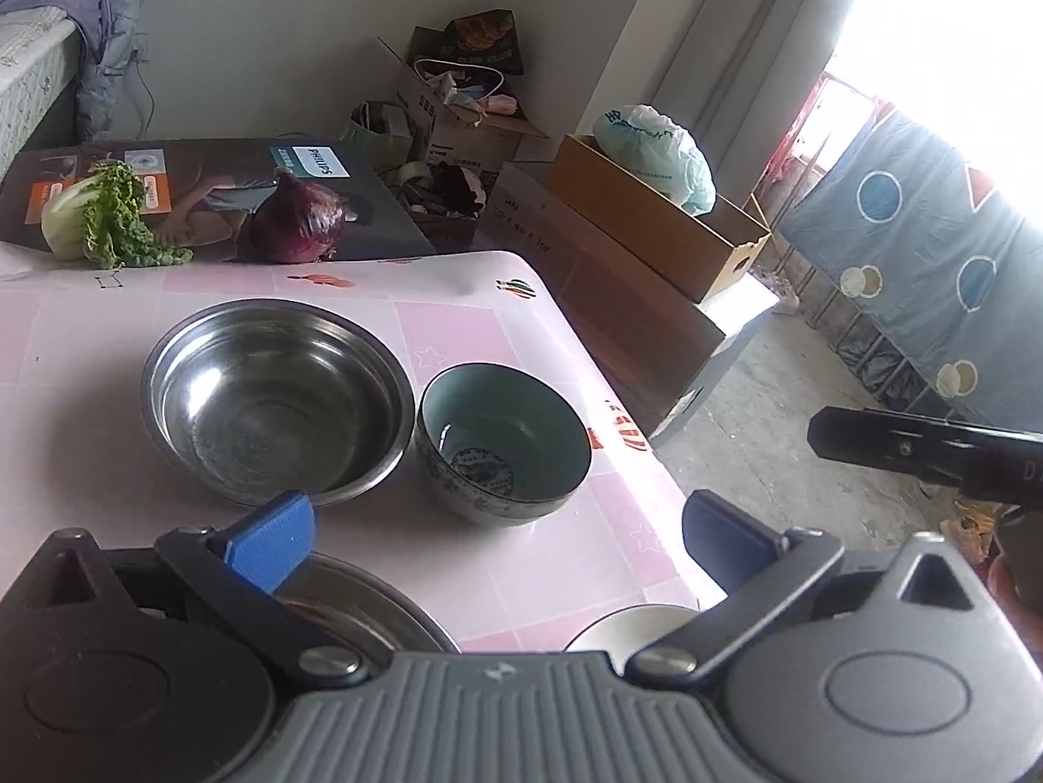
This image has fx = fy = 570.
<question>What's the distance to the red onion from the camera position (inches)?</question>
<answer>Roughly 20.7 inches.</answer>
<question>How far should the jaws open to grab the teal ceramic bowl at (x=502, y=446) (inches)?</question>
<answer>Roughly 4.3 inches.</answer>
<question>Guess how far the steel bowl at (x=269, y=397) is from the lens. (in inches)</question>
<answer>Roughly 14.2 inches.</answer>
